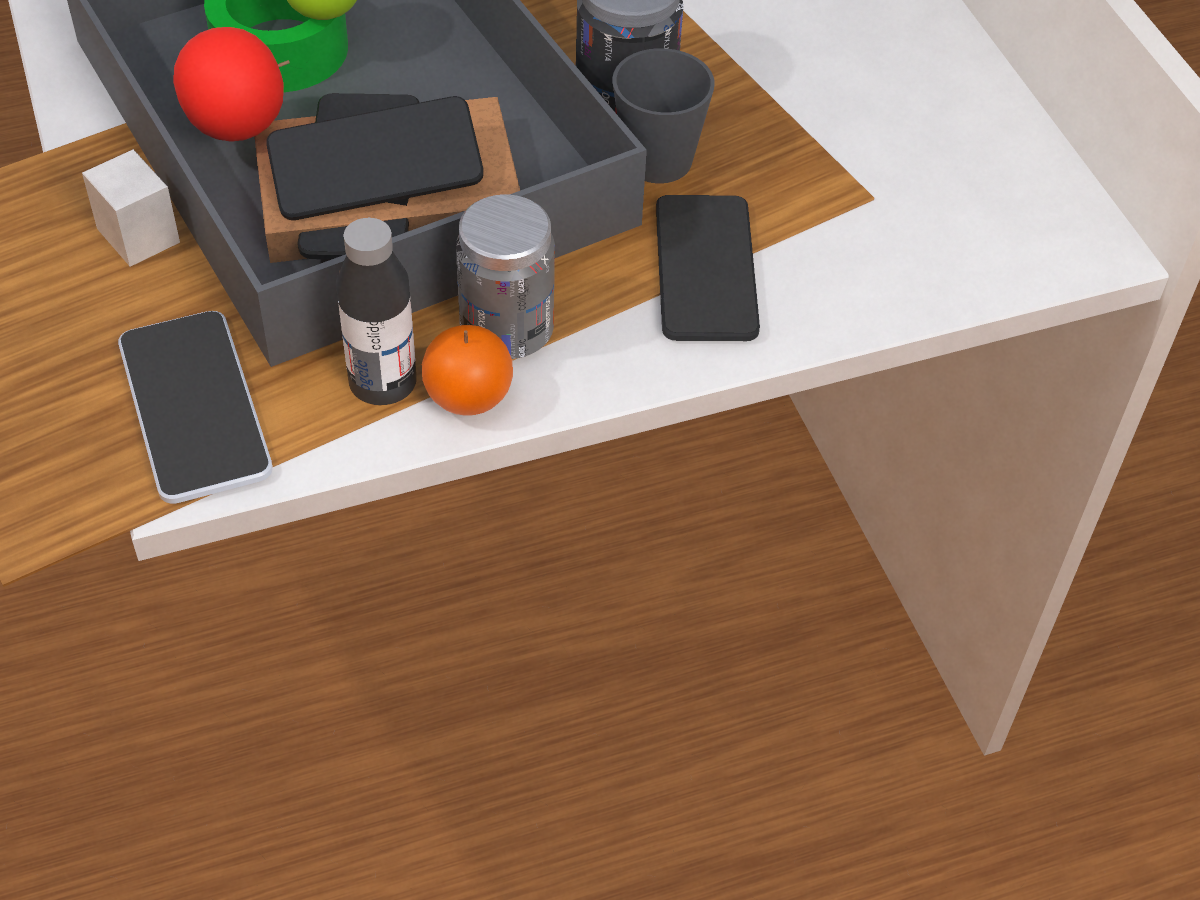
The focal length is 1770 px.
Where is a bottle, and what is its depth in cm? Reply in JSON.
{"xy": [375, 315], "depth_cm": 114.1}
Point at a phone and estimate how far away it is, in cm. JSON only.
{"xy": [706, 268], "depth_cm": 129.0}
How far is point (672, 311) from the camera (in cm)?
126.3
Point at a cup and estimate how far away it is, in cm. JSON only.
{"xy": [664, 91], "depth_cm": 135.8}
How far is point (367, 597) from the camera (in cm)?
197.3
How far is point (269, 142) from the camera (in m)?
1.284
